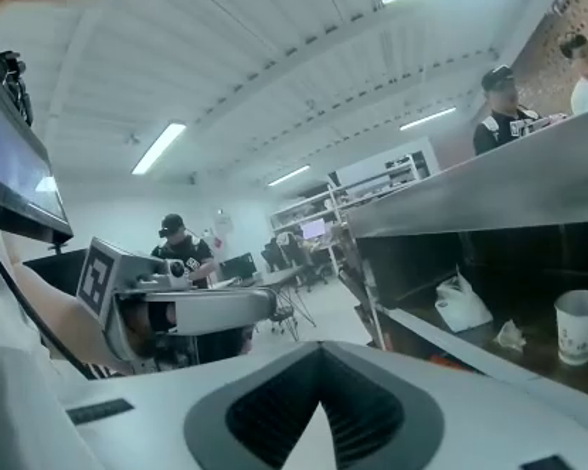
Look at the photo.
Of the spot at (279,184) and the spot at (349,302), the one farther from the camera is the spot at (279,184).
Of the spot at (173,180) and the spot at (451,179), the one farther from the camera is the spot at (173,180).
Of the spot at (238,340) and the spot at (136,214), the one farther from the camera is the spot at (136,214).
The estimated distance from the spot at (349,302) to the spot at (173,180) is 356 centimeters.
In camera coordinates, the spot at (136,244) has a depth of 288 centimeters.
